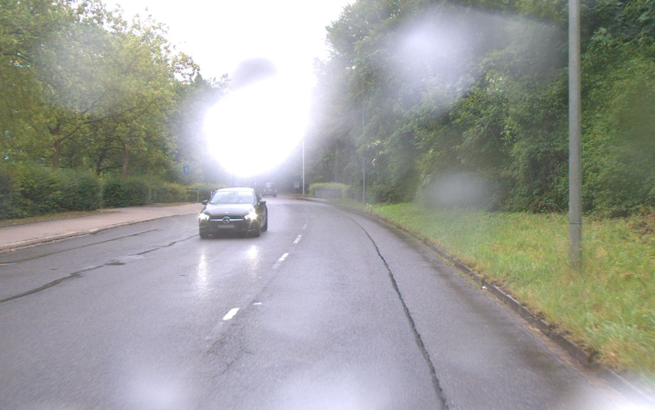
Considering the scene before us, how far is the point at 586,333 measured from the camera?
6501 mm

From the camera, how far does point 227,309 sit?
856 cm

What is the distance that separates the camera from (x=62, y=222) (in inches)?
1133

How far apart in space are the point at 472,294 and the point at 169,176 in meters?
52.8

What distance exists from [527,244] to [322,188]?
60618 millimetres

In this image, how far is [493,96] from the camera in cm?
2574

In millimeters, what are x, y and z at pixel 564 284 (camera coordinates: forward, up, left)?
(8414, -919, -2866)

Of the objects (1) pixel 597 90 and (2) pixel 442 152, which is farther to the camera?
(2) pixel 442 152

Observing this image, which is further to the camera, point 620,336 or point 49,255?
point 49,255

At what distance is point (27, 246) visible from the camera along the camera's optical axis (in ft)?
66.1

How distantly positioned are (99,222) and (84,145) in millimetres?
20052

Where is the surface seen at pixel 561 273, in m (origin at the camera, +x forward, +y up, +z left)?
(9.54, -0.89, -3.20)

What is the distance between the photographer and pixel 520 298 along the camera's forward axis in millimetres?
9047

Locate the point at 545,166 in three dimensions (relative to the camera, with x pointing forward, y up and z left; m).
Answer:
(23.29, 1.24, -7.33)

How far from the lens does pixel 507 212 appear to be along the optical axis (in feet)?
72.9

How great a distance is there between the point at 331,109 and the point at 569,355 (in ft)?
169

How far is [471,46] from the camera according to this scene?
1299 inches

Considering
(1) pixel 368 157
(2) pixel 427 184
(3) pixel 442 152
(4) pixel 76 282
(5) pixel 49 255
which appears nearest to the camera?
(4) pixel 76 282

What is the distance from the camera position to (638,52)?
18.4m

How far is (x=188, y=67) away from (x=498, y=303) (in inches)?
1648

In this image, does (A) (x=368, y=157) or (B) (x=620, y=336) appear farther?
(A) (x=368, y=157)

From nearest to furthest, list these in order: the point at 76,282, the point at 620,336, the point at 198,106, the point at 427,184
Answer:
the point at 620,336 → the point at 76,282 → the point at 427,184 → the point at 198,106

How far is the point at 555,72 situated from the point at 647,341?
52.1 feet
